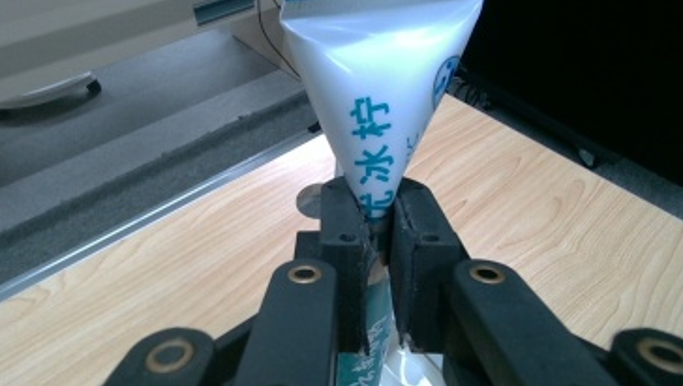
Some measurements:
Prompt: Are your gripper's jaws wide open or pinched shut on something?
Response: Pinched shut on something

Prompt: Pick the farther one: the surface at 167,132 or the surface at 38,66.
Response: the surface at 167,132

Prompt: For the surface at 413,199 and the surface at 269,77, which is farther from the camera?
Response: the surface at 269,77

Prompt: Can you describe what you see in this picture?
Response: A black gripper is pinching a shiny white plastic package with teal Chinese characters above a light wood-grain table, with a grey floor behind it.

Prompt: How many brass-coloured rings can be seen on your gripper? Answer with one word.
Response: Four

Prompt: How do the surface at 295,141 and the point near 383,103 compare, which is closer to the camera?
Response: the point near 383,103

